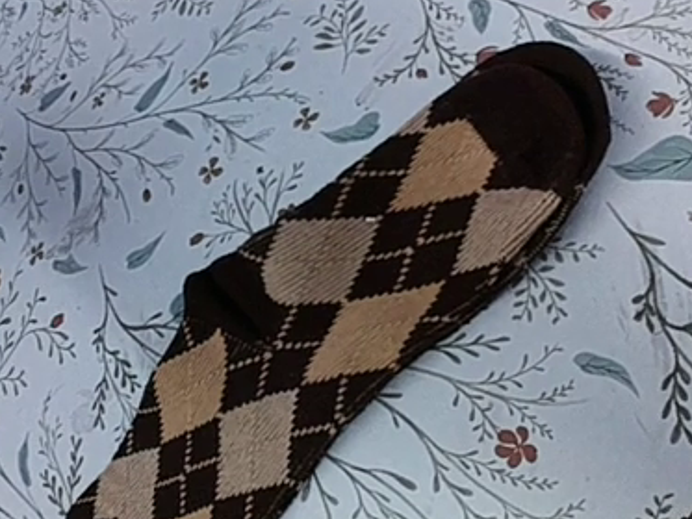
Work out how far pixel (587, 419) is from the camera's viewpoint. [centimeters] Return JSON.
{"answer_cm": 19.1}
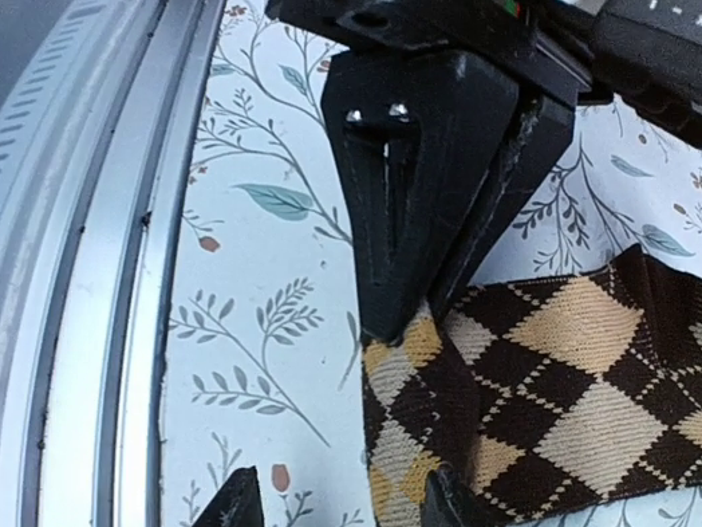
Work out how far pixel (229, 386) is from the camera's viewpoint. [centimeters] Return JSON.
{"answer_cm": 13.8}
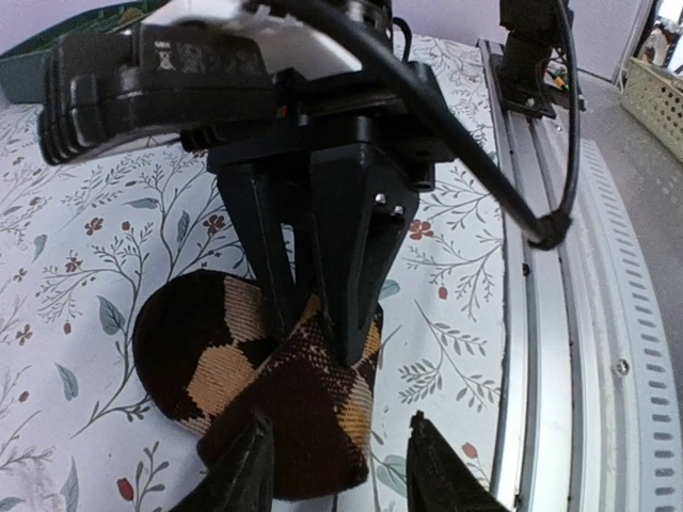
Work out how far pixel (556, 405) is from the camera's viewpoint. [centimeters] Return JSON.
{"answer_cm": 15.1}
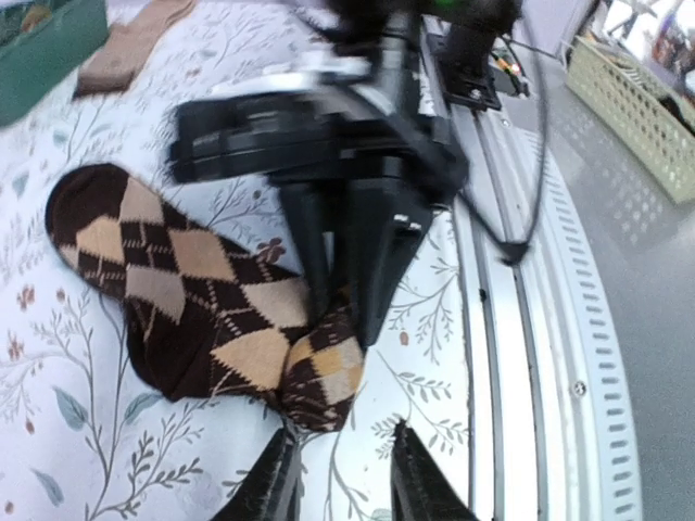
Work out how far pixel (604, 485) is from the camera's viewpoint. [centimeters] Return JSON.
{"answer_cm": 15.5}
